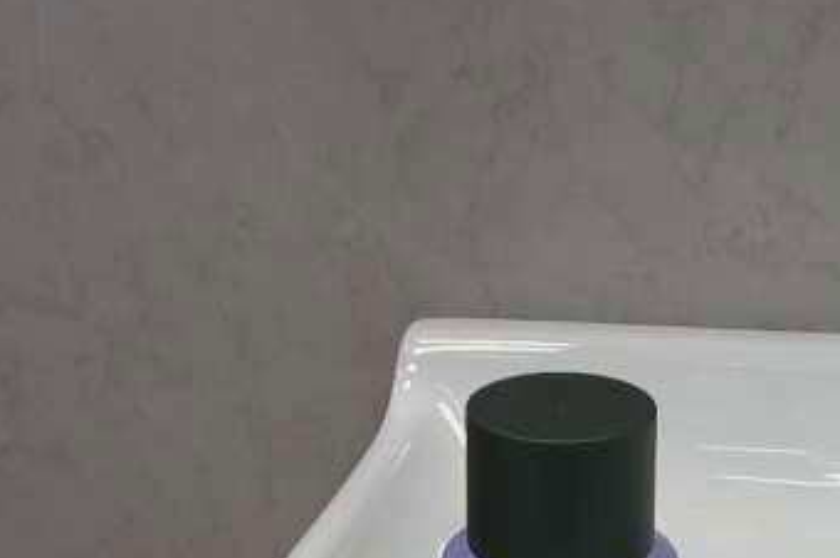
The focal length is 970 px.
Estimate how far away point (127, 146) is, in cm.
39.8
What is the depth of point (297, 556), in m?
0.278
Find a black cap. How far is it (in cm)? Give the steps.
Pixel: (562, 443)
Edge pixels: (468, 477), (653, 477)
Size in the image = 653 - 468 = 185 px
True size ≈ 3.3 cm
Distance = focal length * true size / size in the image = 970 * 3.3 / 185 = 17.3 cm
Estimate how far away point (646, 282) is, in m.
0.379
